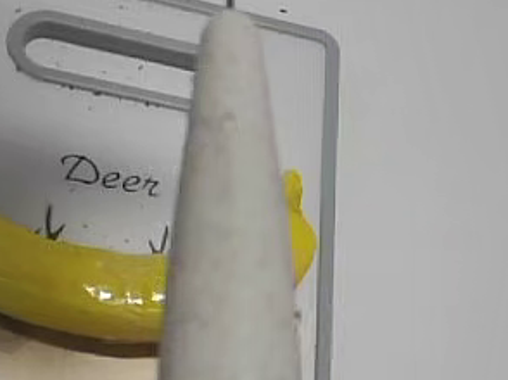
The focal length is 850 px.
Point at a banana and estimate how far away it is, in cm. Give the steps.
Pixel: (30, 272)
Opposite edges: (10, 316), (31, 232)
Apparent size = sqrt((31 - 10)**2 + (316 - 232)**2) = 87 px
Real size ~ 3.5 cm
Depth = focal length * real size / apparent size = 850 * 3.5 / 87 = 34.2 cm
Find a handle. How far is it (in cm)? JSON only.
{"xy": [104, 56], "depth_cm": 42.6}
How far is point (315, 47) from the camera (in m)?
0.461
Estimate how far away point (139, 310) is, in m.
0.346
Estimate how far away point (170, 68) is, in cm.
43.3
